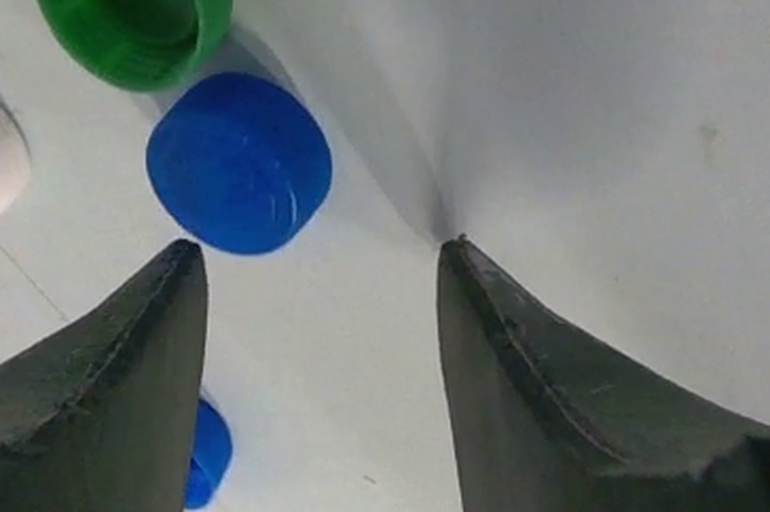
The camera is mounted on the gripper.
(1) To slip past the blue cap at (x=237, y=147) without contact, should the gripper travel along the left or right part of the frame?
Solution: right
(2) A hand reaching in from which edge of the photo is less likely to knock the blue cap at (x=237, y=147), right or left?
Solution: right
